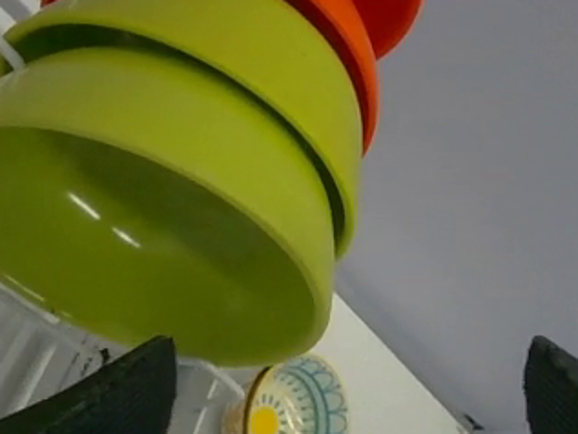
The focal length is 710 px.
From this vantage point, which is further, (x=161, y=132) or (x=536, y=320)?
(x=536, y=320)

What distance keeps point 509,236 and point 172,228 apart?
46.4 cm

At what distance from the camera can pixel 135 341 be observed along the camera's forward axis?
0.233 metres

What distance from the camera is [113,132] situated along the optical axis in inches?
6.15

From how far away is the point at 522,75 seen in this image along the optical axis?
49.1 centimetres

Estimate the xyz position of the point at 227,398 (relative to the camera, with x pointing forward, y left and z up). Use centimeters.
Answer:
(60.1, 5.2, -15.3)

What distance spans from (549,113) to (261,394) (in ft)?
1.068

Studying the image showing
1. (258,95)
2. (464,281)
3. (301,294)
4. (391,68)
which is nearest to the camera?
(258,95)

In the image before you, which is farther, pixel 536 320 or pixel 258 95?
pixel 536 320

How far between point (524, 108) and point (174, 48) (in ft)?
1.288

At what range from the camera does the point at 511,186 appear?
58.3 cm

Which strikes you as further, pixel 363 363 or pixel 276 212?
pixel 363 363

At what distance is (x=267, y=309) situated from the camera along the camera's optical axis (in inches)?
8.73

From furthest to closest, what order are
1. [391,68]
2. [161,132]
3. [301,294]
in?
1. [391,68]
2. [301,294]
3. [161,132]

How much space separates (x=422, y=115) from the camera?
0.550 m

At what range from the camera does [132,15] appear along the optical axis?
17.8cm

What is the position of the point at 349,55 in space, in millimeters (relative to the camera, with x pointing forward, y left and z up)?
(217, -18, 48)

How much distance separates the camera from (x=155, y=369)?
0.128m

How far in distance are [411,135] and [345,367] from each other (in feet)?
0.942

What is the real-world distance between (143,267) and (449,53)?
0.330m

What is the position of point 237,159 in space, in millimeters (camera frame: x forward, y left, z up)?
(166, 11, 13)

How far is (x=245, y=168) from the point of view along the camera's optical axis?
0.166 metres

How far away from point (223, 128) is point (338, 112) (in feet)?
0.141
